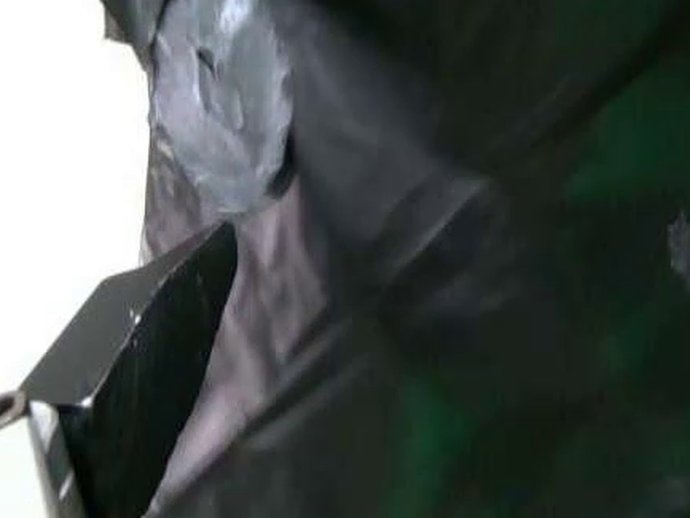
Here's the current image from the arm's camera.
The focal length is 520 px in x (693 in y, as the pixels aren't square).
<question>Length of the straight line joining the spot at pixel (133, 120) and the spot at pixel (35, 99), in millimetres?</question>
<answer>Around 64 mm, point to point.</answer>
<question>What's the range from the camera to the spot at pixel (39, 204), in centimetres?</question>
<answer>30.1 cm or so.</answer>
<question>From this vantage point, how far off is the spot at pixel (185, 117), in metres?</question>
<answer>Its depth is about 0.190 m.</answer>
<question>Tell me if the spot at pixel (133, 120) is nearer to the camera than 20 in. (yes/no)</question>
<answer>Yes</answer>
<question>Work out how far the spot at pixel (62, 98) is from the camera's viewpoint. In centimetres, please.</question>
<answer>Its depth is about 27.6 cm.</answer>
